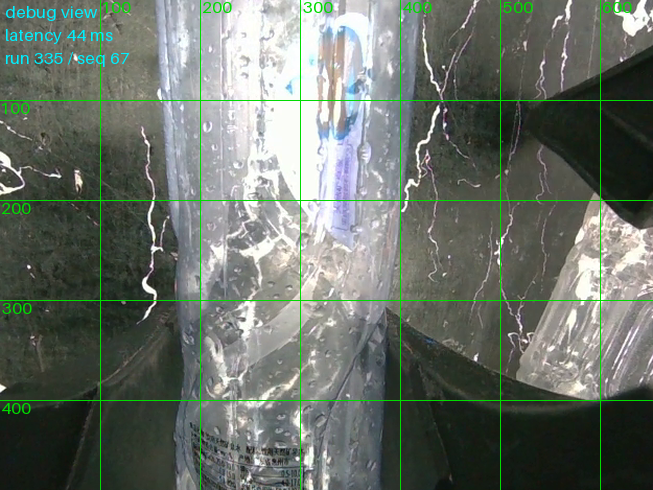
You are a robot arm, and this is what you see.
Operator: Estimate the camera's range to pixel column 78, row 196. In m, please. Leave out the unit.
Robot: 0.166
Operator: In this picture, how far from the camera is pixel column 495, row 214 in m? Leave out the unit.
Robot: 0.238
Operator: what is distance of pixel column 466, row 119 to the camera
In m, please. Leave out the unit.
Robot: 0.220
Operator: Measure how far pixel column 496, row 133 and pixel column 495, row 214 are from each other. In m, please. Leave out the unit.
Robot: 0.040
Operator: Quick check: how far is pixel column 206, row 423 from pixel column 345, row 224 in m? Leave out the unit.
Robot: 0.057
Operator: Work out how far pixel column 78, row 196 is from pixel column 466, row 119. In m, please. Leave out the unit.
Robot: 0.174
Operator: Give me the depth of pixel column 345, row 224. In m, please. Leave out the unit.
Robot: 0.097
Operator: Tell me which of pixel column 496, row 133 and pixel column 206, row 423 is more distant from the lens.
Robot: pixel column 496, row 133
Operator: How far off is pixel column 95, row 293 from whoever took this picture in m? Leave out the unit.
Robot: 0.176
